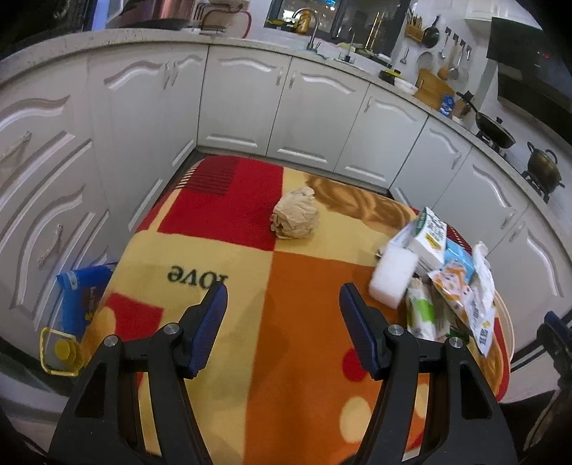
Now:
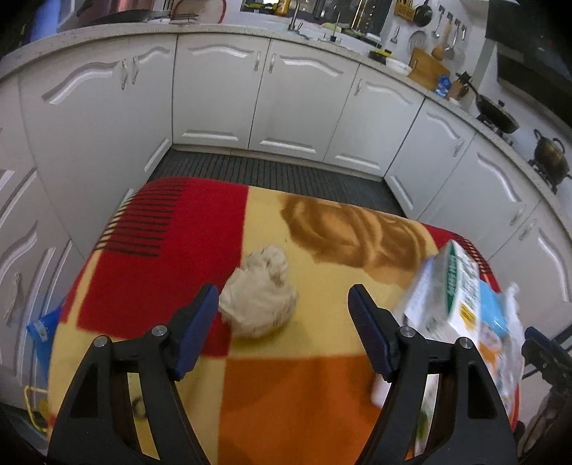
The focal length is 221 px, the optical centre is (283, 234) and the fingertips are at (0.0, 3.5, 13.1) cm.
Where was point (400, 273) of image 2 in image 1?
[387, 227]
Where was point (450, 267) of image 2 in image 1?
[420, 217]
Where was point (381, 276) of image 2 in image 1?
[374, 226]
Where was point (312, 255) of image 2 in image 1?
[327, 207]
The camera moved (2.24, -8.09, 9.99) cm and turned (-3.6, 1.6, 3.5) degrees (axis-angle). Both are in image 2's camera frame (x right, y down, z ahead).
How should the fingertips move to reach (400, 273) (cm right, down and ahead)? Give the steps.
In image 1: (387, 227)
Lens distortion: too large to triangulate
Depth by eye ≈ 21.4 cm
Right of the camera ≈ 12.8 cm
Down from the camera ≈ 4.2 cm
From the fingertips = (right, down, depth) − fingertips = (12.8, 4.2, 21.4) − (0.0, 3.5, 13.1) = (12.8, 0.7, 8.3) cm
Would closing now pinch that exact spot? no
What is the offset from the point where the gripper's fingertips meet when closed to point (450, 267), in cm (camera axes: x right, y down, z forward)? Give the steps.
In image 1: (420, 217)
Lens distortion: too large to triangulate
Depth by eye ≈ 16.4 cm
Right of the camera ≈ 15.9 cm
Down from the camera ≈ 3.1 cm
From the fingertips = (right, down, depth) − fingertips = (15.9, 3.1, 16.4) − (0.0, 3.5, 13.1) = (15.9, -0.4, 3.3) cm
Would closing now pinch that exact spot? no
